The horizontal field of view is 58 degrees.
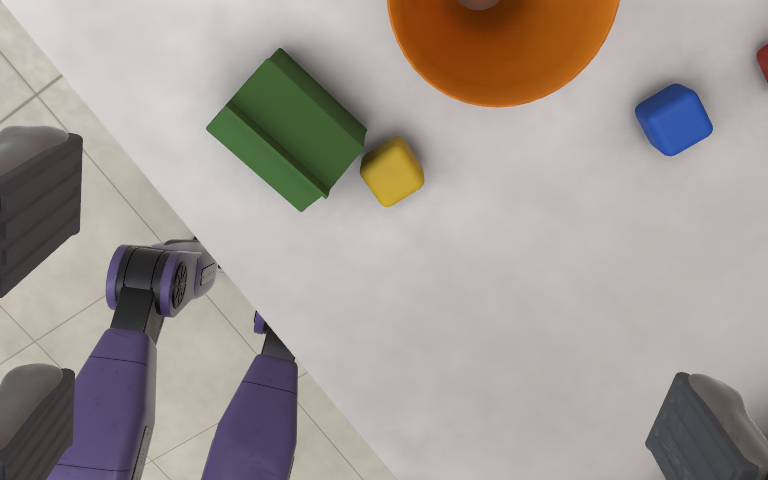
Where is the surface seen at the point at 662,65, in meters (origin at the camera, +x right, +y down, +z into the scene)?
(0.181, -0.113, 0.453)

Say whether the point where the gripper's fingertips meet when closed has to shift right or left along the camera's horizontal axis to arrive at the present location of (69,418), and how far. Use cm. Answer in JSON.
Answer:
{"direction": "left", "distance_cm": 6.9}

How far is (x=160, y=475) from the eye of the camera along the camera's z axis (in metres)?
1.716

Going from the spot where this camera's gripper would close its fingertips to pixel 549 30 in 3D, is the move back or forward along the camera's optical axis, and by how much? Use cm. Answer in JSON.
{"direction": "forward", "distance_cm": 22.7}

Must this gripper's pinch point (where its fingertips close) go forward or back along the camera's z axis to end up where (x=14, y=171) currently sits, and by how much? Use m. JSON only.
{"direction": "back", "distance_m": 0.041}

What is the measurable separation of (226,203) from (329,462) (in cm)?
132.2

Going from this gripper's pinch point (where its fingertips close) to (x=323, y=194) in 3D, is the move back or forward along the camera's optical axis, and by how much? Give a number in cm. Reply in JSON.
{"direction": "forward", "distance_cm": 25.5}

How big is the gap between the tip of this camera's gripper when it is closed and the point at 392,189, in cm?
30.7

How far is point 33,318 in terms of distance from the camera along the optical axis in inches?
60.96

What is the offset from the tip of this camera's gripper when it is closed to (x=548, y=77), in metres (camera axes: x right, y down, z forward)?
(0.086, -0.109, 0.207)

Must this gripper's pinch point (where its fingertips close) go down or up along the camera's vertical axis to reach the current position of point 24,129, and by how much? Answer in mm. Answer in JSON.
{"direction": "up", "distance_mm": 45}

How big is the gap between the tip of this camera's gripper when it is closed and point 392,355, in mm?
395

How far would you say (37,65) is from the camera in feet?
4.368

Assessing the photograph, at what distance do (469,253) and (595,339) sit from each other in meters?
0.122

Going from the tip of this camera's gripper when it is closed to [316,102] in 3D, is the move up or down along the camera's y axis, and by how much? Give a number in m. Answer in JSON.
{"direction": "up", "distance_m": 0.108}

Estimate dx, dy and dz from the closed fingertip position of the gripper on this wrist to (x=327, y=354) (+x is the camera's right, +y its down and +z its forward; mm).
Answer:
(-43, 64, 391)

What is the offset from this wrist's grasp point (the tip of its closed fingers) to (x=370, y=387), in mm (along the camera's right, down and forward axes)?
(-9, 92, 402)

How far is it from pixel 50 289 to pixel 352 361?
3.938ft

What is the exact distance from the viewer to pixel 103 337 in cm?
90.5

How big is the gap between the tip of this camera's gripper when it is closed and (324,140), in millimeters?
283
